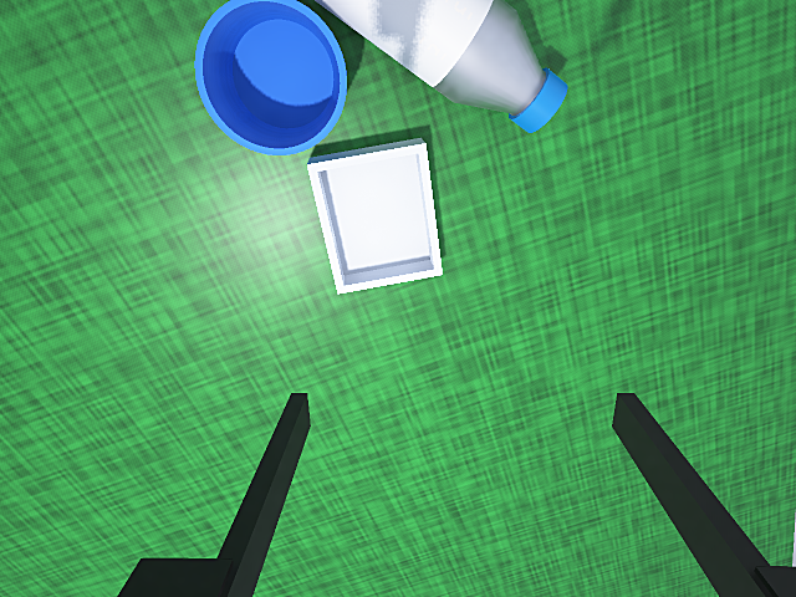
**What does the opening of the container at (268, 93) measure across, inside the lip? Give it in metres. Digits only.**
0.061

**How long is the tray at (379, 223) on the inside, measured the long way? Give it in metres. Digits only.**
0.071

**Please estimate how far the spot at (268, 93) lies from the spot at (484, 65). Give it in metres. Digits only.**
0.118

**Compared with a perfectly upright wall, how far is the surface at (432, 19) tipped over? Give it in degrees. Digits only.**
81

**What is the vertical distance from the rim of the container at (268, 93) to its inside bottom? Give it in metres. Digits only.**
0.044

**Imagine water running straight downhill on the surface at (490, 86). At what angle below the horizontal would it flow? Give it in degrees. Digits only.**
36

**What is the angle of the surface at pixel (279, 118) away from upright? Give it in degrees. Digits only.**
90

